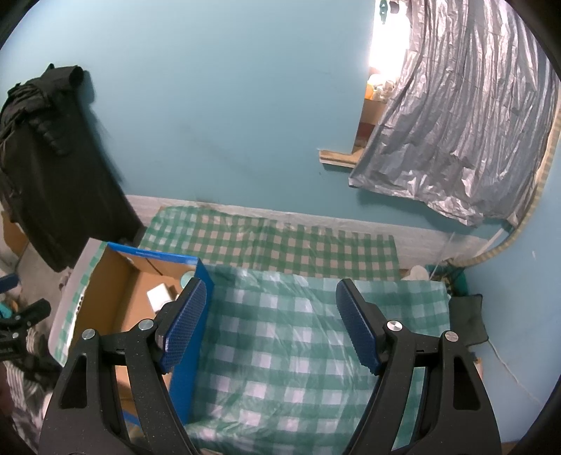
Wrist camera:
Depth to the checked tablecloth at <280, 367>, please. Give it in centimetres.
Roughly 32 centimetres
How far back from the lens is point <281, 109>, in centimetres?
Roughly 56 centimetres
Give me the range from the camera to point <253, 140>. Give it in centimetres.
Roughly 67 centimetres
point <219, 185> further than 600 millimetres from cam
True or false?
True
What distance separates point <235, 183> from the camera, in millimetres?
Roughly 835 millimetres
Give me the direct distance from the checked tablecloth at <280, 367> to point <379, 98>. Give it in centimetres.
Roughly 79 centimetres
